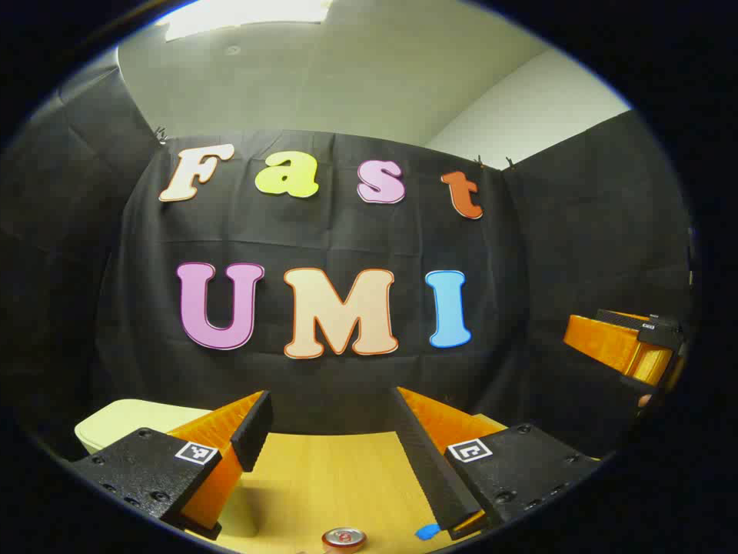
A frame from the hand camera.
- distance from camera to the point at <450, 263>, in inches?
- 32.6in
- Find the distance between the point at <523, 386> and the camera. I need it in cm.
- 63.3cm
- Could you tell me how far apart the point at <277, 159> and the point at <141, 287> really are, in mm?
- 722mm
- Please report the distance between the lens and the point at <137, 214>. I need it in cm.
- 57.6cm
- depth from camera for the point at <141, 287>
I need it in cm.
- 56.6cm
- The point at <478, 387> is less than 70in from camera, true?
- Yes
